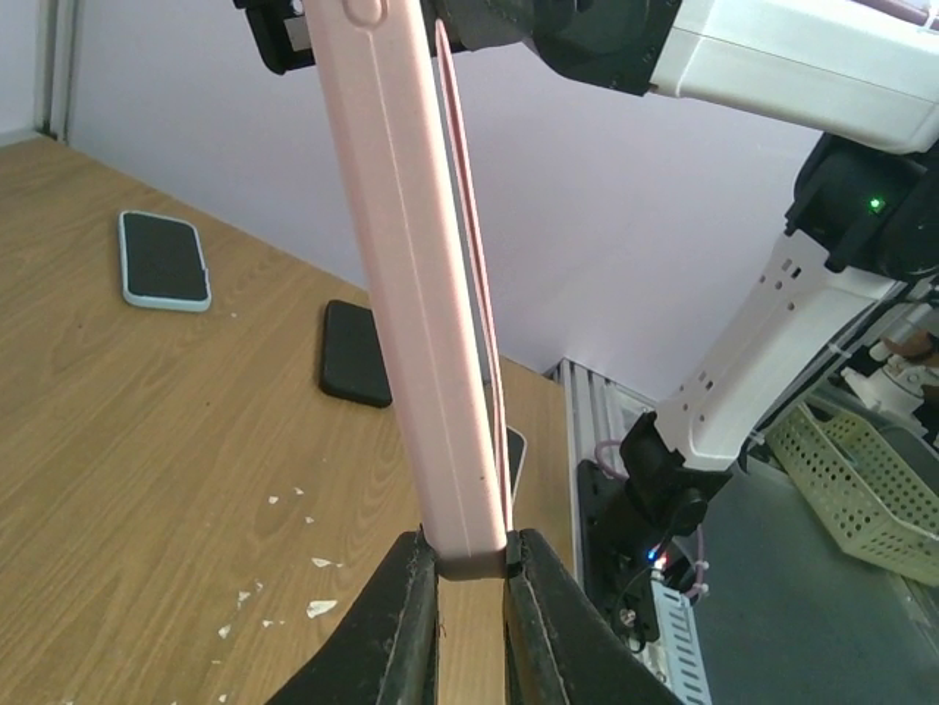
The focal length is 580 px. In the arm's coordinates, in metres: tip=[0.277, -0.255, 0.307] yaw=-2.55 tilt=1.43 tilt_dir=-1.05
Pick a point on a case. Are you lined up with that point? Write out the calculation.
Case: at (427, 295)
Going straight down, the gripper lands: below the image
Offset right in the image ~ -0.026 m
Offset up in the image ~ 0.003 m
Image right, in the arm's axes = (cos(yaw), sin(yaw)) = (cos(-2.55), sin(-2.55)) = (-0.830, -0.558)
Image up, in the arm's axes = (-sin(yaw), cos(yaw)) = (0.558, -0.830)
Move = offset right * image right + offset up * image up = -0.026 * (-0.830, -0.558) + 0.003 * (0.558, -0.830) = (0.023, 0.012) m
New position = tip + move = (0.277, -0.255) + (0.023, 0.012) = (0.300, -0.243) m
Length of the move = sqrt(0.023**2 + 0.012**2) = 0.026 m
Lined up (within 0.02 m)? 0.026 >= 0.02, so no
